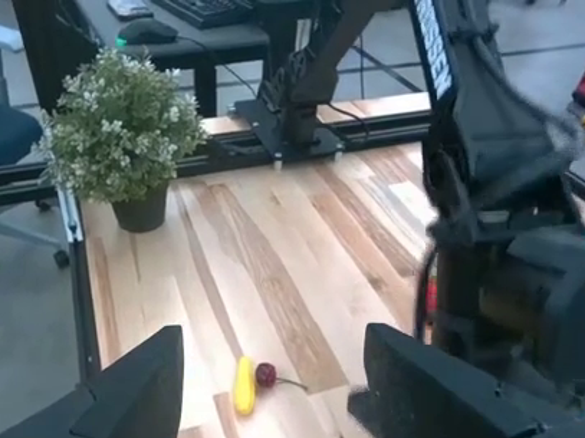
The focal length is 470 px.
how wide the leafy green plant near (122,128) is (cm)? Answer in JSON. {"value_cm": 17.3}
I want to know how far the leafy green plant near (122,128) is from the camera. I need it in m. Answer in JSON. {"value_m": 0.496}
